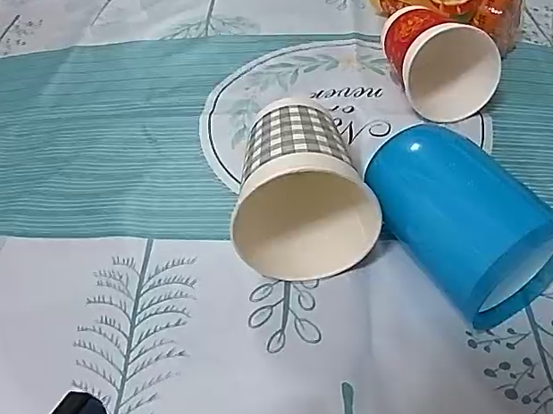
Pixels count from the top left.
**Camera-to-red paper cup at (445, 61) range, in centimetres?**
34.6 centimeters

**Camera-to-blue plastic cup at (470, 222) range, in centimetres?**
24.6 centimeters

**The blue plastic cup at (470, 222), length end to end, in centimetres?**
11.7 centimeters

